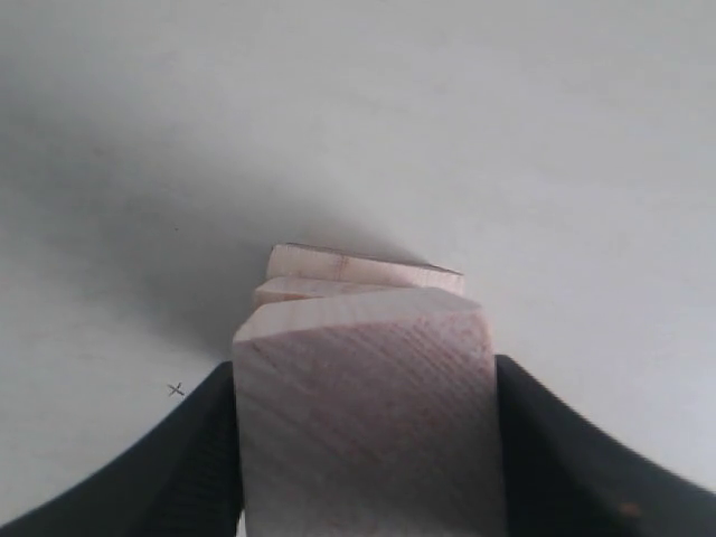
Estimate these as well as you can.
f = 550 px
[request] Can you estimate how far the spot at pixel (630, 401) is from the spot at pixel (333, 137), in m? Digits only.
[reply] 0.212
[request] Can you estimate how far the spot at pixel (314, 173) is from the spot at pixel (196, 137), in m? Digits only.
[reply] 0.065
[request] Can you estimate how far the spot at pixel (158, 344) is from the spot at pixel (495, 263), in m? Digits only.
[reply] 0.184
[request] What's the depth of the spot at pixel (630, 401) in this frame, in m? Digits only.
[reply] 0.298
